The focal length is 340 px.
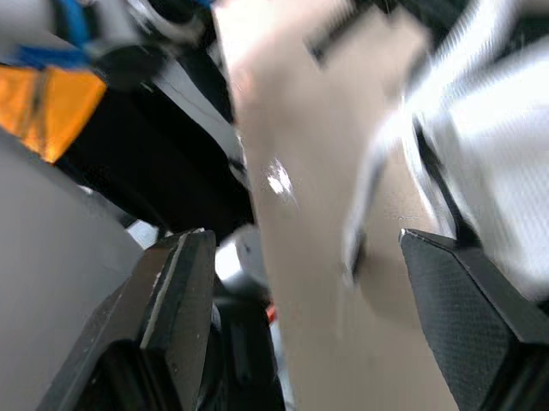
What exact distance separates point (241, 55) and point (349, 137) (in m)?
0.20

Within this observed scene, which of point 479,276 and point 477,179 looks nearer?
point 479,276

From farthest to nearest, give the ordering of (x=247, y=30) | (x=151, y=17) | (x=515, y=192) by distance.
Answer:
(x=247, y=30) → (x=151, y=17) → (x=515, y=192)

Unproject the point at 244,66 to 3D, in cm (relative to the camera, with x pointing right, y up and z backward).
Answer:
(-3.1, 14.0, -32.8)

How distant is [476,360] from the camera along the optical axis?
0.215 ft

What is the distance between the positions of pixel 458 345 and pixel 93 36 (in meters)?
0.32

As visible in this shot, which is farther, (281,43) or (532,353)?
(281,43)

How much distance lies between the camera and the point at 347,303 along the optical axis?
15.1 cm

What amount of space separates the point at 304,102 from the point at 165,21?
0.14m

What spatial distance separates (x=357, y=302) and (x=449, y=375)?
0.236ft

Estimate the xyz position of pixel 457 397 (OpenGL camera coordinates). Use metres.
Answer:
(0.041, -0.042, -0.073)

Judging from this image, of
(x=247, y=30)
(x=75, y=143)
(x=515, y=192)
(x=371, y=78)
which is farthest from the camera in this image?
(x=75, y=143)

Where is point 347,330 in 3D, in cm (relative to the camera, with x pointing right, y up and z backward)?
(3.2, -5.3, -14.5)

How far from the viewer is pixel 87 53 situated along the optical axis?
0.27m

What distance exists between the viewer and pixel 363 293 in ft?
0.49

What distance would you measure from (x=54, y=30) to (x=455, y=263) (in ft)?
1.02

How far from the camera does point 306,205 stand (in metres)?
0.20

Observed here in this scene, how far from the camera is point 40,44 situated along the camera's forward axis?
251mm

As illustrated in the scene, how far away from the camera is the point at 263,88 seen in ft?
0.94

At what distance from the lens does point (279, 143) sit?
23.9 centimetres

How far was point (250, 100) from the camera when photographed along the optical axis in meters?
0.29

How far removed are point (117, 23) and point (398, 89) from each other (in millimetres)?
233

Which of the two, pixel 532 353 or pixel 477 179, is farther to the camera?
pixel 477 179
